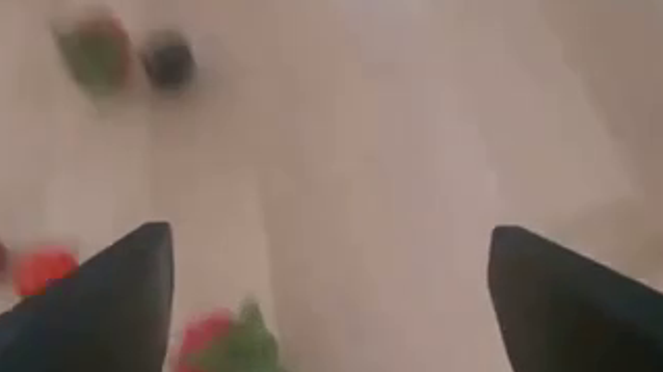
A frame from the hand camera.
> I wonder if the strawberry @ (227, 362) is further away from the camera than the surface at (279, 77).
No
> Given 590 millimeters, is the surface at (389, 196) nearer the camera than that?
Yes
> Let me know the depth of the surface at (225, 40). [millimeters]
325 millimeters, roughly.
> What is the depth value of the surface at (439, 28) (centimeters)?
About 31.0 centimeters.
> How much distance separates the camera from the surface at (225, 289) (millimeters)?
Somewhere near 260 millimeters.
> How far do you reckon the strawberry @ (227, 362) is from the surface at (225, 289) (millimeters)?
Estimated: 45 millimeters.
